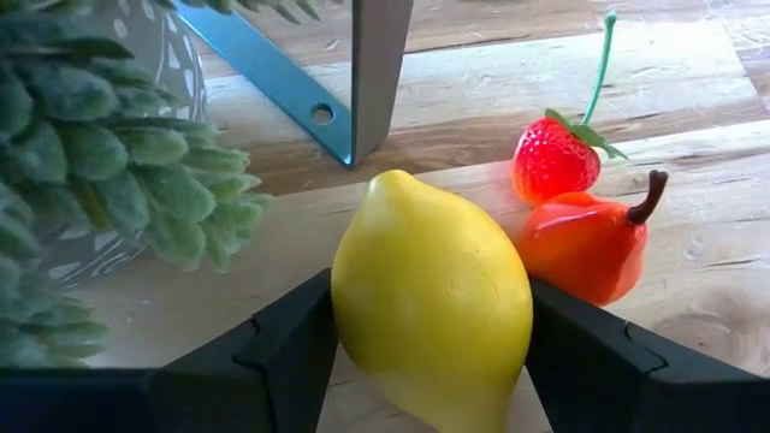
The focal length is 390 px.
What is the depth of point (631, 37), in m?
0.145
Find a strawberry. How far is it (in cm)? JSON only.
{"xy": [557, 166], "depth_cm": 10.8}
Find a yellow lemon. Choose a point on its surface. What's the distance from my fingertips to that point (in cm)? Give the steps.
Where the fingertips would meet: at (423, 288), depth ≈ 11.0 cm
Yellow lemon: at (431, 295), depth ≈ 7.4 cm
Forward = object depth - fingertip depth = 7.4 - 11.0 = -3.6 cm
Right of the fingertips ≈ -0.2 cm
Down from the fingertips ≈ -0.5 cm
Total distance = √(forward² + right² + down²) = √((-3.6)² + (-0.2)² + (-0.5)²) = 3.6 cm
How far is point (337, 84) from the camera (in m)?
0.132
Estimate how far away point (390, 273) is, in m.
0.077
